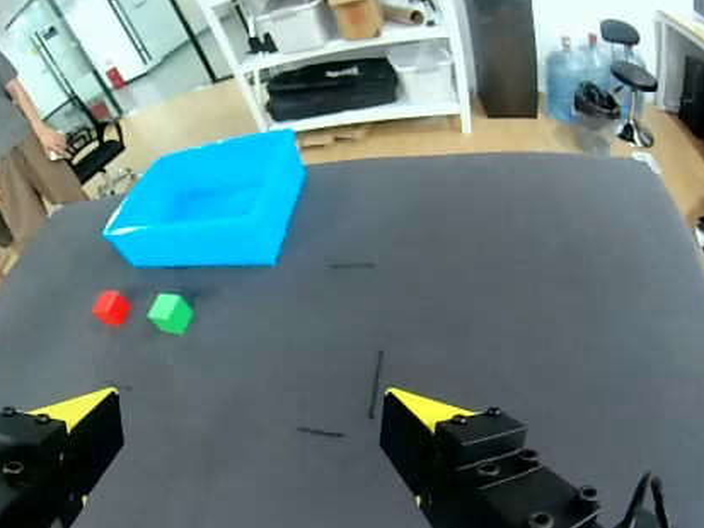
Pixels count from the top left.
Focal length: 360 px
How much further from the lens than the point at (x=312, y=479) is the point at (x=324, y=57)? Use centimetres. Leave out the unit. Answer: 162.1
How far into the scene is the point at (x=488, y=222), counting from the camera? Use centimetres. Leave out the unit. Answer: 35.8
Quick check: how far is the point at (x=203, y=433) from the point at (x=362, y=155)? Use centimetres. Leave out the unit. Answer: 164.9
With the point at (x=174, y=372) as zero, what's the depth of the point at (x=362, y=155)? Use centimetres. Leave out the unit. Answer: 144.4
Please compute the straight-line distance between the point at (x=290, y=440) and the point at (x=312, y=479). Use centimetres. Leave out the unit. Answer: 3.8
